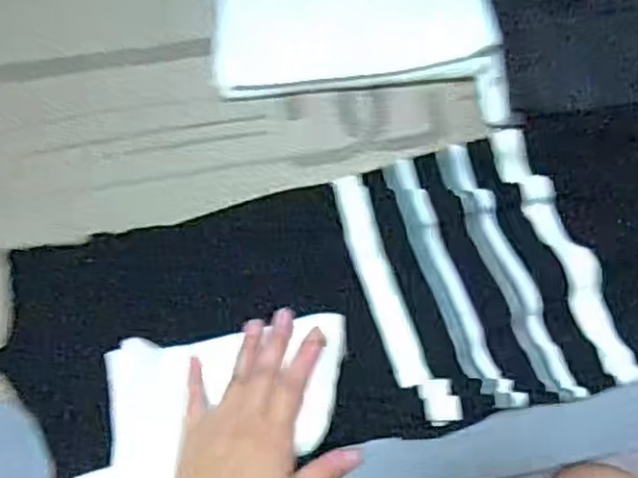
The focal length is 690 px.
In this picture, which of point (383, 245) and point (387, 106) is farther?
point (387, 106)

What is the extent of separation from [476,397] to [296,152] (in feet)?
0.918

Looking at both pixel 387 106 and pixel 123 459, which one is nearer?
pixel 123 459

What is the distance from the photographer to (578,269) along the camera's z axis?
0.519m

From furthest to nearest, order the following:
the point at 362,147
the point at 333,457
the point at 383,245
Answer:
the point at 362,147
the point at 383,245
the point at 333,457

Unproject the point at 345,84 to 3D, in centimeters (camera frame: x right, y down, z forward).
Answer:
(2.8, -14.1, 67.2)

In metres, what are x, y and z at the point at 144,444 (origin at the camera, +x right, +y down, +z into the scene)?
(-0.124, 0.149, 0.499)

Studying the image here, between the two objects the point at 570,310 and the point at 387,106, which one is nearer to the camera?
the point at 570,310

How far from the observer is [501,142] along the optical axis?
0.588 metres

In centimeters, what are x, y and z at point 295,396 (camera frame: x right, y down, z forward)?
(-1.6, 11.5, 49.5)

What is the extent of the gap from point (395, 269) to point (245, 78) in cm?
24.4

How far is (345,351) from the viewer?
0.537 m

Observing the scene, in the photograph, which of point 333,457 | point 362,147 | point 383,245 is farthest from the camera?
point 362,147

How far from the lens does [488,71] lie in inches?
24.92

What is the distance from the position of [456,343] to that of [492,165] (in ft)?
0.533

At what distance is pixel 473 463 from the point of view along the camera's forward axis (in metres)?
0.522

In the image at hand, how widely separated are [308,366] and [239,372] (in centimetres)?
5.3

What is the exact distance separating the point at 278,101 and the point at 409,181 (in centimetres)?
15.4

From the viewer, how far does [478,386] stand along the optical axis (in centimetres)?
49.6

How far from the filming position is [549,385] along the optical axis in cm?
48.6

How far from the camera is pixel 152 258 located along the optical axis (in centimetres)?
59.2

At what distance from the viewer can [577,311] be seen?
0.515 meters

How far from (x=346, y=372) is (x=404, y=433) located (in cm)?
6.6
